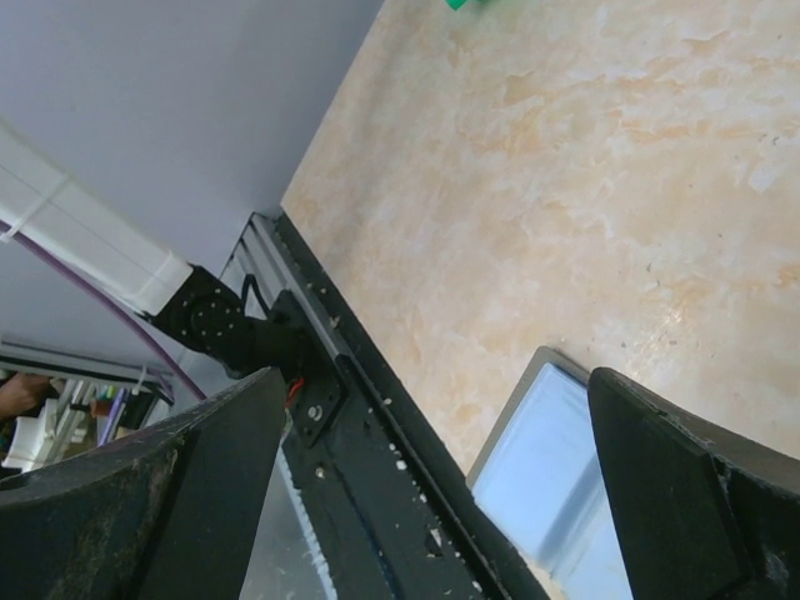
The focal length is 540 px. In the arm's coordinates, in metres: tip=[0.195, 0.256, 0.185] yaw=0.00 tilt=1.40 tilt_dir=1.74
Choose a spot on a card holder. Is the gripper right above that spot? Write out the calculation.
Card holder: pixel (540, 456)
Spot straight below the gripper: (689, 459)
Error right in the image ≈ -0.075 m
Error up in the image ≈ 0.009 m
Image right, in the arm's axes = (cos(yaw), sin(yaw)) = (cos(0.00), sin(0.00)) = (1.000, 0.000)
Image up, in the arm's axes = (-sin(yaw), cos(yaw)) = (0.000, 1.000)
Move = error right * image right + error up * image up = -0.075 * (1.000, 0.000) + 0.009 * (0.000, 1.000) = (-0.075, 0.009) m
New position = tip + move = (0.195, 0.256) + (-0.075, 0.009) = (0.120, 0.265) m
Distance to move = sqrt((-0.075)^2 + 0.009^2) = 0.076 m
Lined up (within 0.02 m)? 0.076 >= 0.02, so no
